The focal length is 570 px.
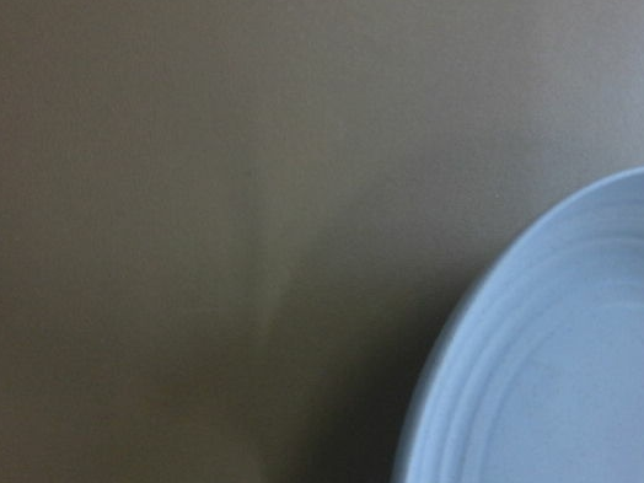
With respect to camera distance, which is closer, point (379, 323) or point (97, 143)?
point (97, 143)

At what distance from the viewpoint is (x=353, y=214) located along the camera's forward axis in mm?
193

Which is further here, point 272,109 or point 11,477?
point 272,109

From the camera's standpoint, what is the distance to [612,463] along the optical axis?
0.678ft

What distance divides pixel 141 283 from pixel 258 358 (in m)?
0.042

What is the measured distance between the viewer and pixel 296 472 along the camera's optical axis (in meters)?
0.179

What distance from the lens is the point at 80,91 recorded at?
0.559ft

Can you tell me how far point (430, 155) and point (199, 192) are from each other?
0.271 feet

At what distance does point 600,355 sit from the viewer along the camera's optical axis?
20.4cm

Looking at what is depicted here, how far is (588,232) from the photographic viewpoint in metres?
0.190

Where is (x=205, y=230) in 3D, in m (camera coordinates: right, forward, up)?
(-0.036, 0.178, 0.003)

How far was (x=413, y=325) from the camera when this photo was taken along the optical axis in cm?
19.7

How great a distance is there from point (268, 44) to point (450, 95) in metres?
0.069

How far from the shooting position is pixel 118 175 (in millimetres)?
171

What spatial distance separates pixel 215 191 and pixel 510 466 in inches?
5.29

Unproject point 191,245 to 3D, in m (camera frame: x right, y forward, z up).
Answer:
(-0.040, 0.176, -0.001)

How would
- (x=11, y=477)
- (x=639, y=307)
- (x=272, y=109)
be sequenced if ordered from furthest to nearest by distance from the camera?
(x=639, y=307), (x=272, y=109), (x=11, y=477)

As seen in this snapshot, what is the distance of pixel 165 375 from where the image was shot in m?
0.170

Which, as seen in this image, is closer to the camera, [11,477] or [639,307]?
[11,477]

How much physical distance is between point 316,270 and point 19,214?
88 millimetres

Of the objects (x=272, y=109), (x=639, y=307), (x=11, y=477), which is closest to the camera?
(x=11, y=477)

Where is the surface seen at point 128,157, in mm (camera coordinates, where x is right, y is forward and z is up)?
(-57, 173, 25)

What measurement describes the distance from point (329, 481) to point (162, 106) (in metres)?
0.129
